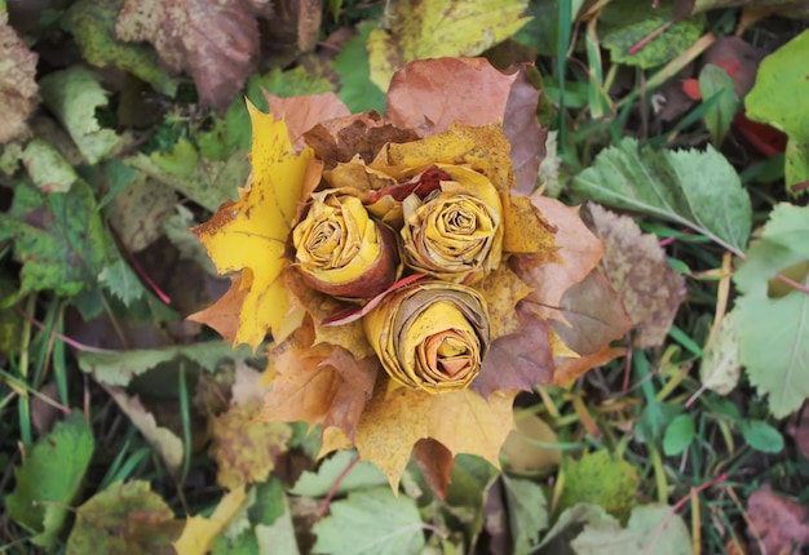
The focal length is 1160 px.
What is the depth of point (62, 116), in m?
0.689
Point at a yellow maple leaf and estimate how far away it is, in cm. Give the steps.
Location: (261, 231)
Edge pixels: (248, 342), (274, 118)
Span in pixels = sqrt((274 - 248)^2 + (342 - 118)^2) = 226 px
Physical span ≈ 10.3 cm
Depth = focal length * physical span / span in pixels = 1160 * 10.3 / 226 = 52.9 cm
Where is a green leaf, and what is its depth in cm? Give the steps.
Location: (672, 189)
Edge pixels: (592, 165), (750, 212)
Span in pixels = sqrt((750 - 592)^2 + (212 - 165)^2) = 165 px
Physical span ≈ 10.1 cm
Depth = focal length * physical span / span in pixels = 1160 * 10.1 / 165 = 71.0 cm
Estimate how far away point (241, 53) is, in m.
0.659
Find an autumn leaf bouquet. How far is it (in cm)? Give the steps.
Location: (401, 263)
Edge pixels: (397, 484), (409, 66)
Span in pixels = sqrt((409 - 397)^2 + (484 - 66)^2) = 418 px
Physical span ≈ 19.4 cm
Depth = focal length * physical span / span in pixels = 1160 * 19.4 / 418 = 53.8 cm
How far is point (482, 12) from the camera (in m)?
0.659
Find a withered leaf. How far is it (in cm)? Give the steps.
Location: (472, 106)
Edge pixels: (394, 75), (544, 134)
Span in pixels = sqrt((544 - 394)^2 + (134 - 75)^2) = 161 px
Physical span ≈ 7.9 cm
Depth = focal length * physical span / span in pixels = 1160 * 7.9 / 161 = 56.9 cm
